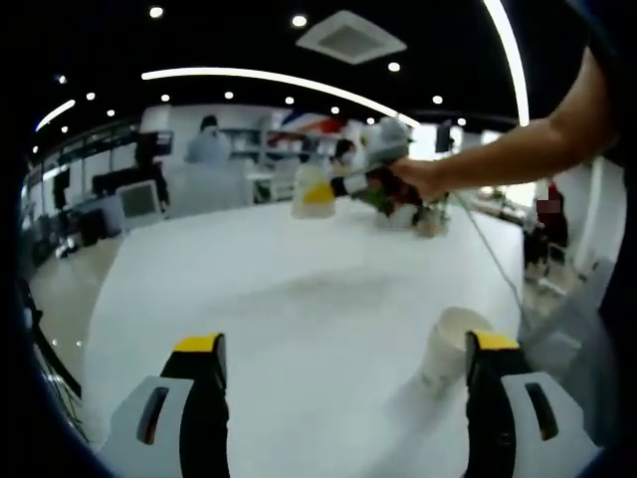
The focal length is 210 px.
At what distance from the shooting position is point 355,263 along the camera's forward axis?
553mm

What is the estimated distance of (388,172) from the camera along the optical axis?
30.0 centimetres

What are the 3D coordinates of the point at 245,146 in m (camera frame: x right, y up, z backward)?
(-2.260, 2.318, -4.269)

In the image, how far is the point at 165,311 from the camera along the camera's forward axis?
28.3 cm

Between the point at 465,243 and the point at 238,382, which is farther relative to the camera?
the point at 465,243

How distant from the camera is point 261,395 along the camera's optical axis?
19.5 cm

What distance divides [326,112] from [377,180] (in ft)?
20.617

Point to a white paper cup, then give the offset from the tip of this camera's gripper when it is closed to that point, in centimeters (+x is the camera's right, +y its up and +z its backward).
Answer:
(450,344), offset (10.8, -4.5, -4.4)

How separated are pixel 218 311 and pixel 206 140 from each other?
2186mm

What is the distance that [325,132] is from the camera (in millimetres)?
5507

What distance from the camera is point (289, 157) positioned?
5.066 meters

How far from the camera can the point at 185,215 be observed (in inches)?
32.40

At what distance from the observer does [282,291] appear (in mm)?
408

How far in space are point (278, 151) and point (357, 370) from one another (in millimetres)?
5484

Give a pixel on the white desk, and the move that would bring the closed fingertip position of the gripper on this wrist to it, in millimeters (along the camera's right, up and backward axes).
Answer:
(299, 299), offset (-77, -53, -266)

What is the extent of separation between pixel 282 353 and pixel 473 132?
6.104 meters

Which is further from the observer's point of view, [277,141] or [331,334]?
[277,141]

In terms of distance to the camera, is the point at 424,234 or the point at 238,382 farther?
the point at 424,234

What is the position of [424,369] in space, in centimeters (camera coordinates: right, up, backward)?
(9.9, -14.8, -20.6)
